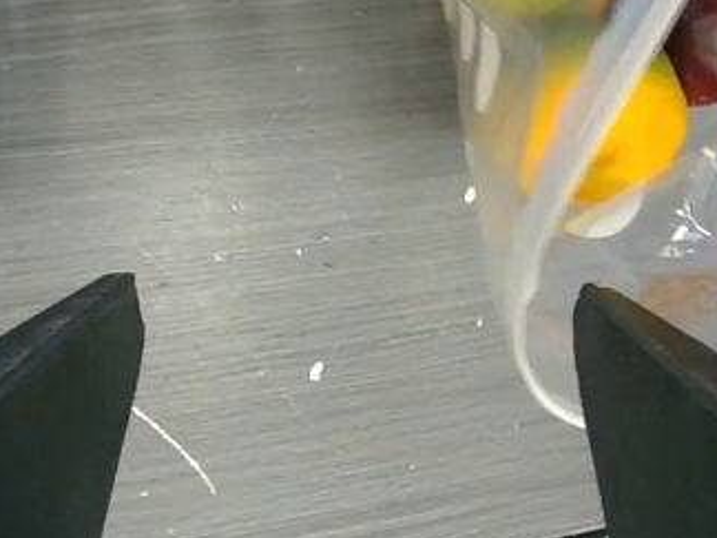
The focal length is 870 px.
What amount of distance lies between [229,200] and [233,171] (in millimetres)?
12

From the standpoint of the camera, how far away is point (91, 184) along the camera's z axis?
34.4 cm

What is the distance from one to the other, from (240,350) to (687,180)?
0.23 metres

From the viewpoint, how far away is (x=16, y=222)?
341 millimetres

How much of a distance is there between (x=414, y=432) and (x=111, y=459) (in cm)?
29.5

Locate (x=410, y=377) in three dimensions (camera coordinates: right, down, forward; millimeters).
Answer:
(24, 50, 411)

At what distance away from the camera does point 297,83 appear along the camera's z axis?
352 mm

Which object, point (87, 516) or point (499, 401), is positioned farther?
point (499, 401)

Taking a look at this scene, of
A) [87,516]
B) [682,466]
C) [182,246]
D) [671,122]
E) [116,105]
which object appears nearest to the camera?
[682,466]

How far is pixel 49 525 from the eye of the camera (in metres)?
0.11

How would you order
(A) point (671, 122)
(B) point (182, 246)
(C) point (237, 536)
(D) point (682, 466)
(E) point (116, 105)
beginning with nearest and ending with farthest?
(D) point (682, 466), (A) point (671, 122), (E) point (116, 105), (B) point (182, 246), (C) point (237, 536)

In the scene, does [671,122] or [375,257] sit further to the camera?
[375,257]

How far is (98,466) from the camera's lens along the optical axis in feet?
0.43

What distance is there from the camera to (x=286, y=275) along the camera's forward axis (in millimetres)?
378

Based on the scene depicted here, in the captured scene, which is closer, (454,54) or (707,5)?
(707,5)

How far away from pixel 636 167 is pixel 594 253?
13.5cm

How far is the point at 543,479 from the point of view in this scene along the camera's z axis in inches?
17.72

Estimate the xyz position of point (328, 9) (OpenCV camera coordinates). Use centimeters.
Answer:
(-1.2, -10.5, 34.6)

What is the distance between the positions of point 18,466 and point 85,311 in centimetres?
3.0

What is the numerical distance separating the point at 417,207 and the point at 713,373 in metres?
0.29

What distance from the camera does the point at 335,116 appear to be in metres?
0.36

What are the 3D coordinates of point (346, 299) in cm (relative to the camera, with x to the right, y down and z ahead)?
(-0.5, 1.3, 38.9)

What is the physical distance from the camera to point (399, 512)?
43.3cm
